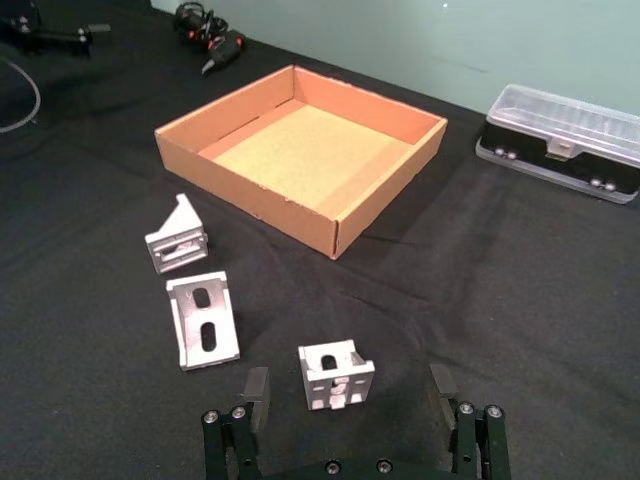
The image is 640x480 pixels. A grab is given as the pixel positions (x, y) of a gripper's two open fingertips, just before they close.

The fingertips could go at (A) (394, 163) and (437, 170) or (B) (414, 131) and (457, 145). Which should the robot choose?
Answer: A

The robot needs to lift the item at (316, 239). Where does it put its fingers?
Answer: [[379, 171], [428, 189]]

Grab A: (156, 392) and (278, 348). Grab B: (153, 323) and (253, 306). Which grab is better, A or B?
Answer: B

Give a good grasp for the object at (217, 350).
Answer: [[159, 332], [250, 314]]

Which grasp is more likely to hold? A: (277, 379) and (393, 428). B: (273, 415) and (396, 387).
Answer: B

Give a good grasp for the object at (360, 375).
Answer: [[264, 407], [404, 388]]

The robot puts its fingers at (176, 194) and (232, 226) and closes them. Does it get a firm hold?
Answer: No

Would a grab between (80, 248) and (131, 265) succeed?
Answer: No

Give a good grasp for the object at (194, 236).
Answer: [[153, 286], [203, 210]]

